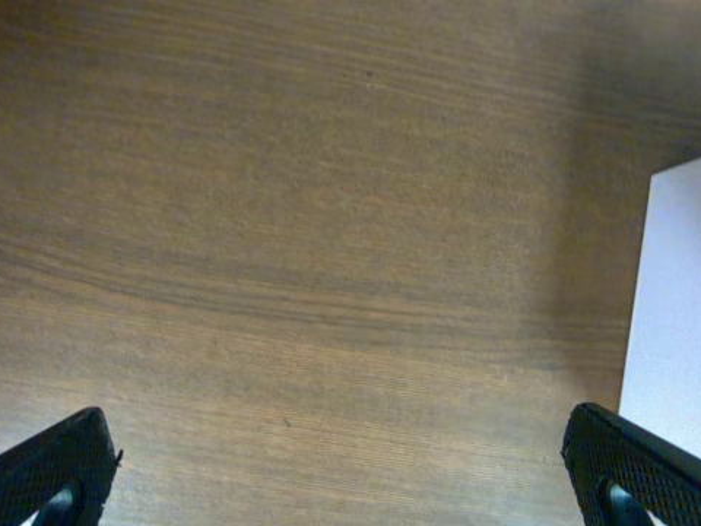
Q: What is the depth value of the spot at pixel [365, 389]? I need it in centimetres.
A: 31.5 centimetres
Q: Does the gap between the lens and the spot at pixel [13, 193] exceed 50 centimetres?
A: no
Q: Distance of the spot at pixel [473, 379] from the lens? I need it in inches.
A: 12.6 inches
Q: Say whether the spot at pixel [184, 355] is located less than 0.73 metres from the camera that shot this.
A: yes
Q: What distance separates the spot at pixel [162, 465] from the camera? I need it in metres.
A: 0.304 metres
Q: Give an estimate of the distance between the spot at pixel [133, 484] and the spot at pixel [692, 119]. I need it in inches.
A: 18.1 inches
